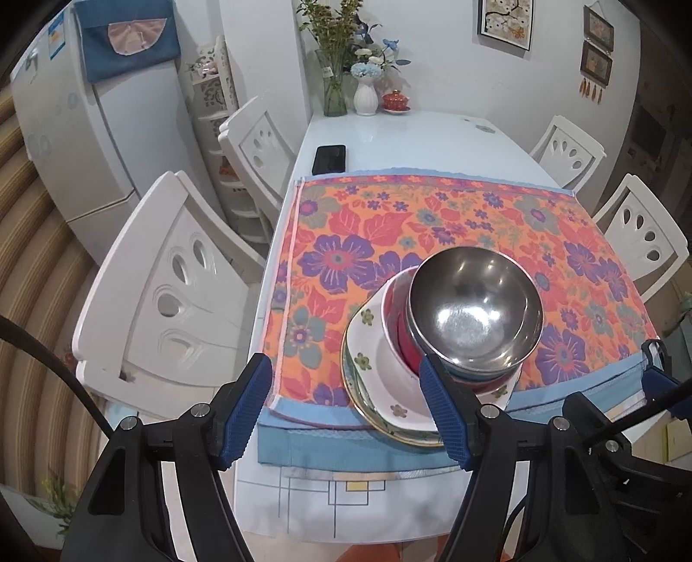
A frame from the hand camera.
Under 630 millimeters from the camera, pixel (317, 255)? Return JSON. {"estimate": true}
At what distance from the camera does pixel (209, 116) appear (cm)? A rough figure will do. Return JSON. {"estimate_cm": 78}
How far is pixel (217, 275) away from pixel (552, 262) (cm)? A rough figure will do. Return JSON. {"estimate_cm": 60}
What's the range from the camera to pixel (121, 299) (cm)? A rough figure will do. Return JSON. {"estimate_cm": 22}
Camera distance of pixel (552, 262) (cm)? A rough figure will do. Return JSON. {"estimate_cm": 37}
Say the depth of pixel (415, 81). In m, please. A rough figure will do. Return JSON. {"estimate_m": 0.82}
